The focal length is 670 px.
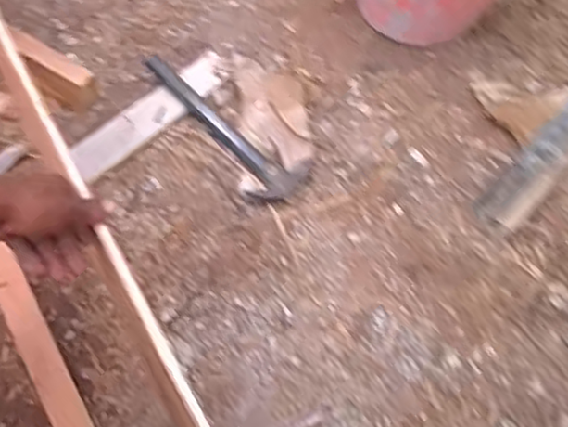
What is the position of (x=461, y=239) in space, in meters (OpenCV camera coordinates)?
(0.234, 0.033, 0.936)

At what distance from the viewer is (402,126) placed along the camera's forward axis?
104.2 centimetres

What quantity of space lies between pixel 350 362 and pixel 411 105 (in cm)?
44.4

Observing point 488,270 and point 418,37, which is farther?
point 418,37

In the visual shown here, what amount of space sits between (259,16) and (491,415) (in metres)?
0.722

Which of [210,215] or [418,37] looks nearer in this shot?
[210,215]

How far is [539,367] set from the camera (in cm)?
85.5

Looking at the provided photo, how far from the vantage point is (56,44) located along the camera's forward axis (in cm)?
104.8

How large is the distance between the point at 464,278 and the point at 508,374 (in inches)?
5.01

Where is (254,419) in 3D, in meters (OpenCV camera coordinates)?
(-0.035, 0.231, 0.767)

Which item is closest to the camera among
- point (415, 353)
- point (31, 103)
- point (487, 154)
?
point (31, 103)

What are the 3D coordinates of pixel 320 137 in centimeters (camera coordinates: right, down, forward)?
(5.1, -11.2, 99.5)

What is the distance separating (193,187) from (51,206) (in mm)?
387

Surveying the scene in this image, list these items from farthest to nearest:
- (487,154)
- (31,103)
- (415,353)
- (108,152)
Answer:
(487,154) > (108,152) > (415,353) > (31,103)

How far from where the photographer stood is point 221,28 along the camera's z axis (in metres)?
1.117

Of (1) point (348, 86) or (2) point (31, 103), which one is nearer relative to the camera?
(2) point (31, 103)

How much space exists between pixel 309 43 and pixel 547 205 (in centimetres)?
44.4

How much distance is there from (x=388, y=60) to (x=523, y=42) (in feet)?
0.933

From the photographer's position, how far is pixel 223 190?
0.926 meters

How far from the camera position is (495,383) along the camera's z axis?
0.830 meters

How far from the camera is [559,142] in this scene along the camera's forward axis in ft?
3.355

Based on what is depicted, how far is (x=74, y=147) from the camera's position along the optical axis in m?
0.923

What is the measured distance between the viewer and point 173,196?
915mm
